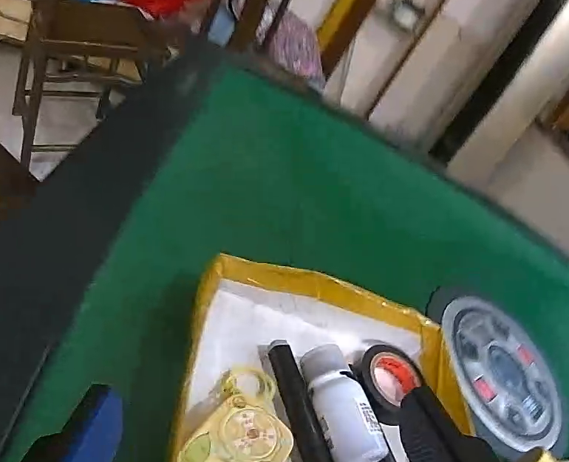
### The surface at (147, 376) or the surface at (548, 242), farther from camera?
Farther: the surface at (548, 242)

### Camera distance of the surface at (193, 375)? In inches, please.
8.8 in, roughly.

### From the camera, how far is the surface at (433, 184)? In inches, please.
I'd estimate 27.4 in.

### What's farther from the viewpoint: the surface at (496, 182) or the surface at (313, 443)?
Looks like the surface at (496, 182).

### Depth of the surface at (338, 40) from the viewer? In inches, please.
Looks like 80.8 in.

